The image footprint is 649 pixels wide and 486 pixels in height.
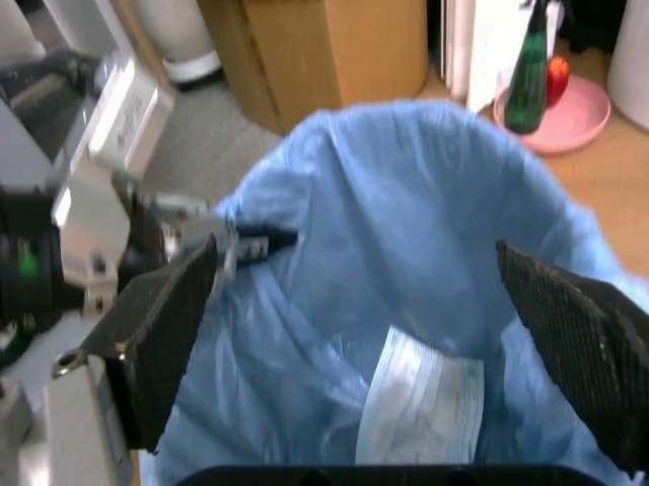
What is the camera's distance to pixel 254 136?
3.348 feet

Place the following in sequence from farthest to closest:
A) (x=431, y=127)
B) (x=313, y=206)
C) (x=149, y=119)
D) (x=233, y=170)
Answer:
(x=233, y=170) > (x=313, y=206) > (x=431, y=127) > (x=149, y=119)

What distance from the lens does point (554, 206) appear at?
0.569ft

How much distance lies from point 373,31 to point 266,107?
35.9cm

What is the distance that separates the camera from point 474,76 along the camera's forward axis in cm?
73.3

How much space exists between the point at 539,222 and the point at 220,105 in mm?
1188

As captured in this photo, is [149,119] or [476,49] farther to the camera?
[476,49]

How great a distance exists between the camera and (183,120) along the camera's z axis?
3.936 ft

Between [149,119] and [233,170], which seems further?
[233,170]

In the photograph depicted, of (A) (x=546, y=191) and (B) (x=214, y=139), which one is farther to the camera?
(B) (x=214, y=139)

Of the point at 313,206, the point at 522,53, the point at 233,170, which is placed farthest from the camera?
the point at 233,170

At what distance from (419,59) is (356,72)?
24.8 cm

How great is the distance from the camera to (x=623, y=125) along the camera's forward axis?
649 mm

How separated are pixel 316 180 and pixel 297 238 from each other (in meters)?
0.040

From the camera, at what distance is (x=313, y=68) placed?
2.319 ft

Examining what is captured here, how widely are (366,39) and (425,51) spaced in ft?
0.827

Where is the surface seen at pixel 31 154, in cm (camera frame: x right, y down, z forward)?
(-37.9, -8.8, 42.0)

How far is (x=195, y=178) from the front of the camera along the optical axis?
972 millimetres

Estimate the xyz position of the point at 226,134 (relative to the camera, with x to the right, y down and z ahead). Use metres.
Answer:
(-0.315, -0.274, 1.073)

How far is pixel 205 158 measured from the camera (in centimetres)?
102.2

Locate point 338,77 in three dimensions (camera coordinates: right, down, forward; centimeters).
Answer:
(3.4, -26.1, 67.4)

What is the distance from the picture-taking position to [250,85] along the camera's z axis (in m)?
0.929

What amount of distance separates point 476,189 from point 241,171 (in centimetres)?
80.3
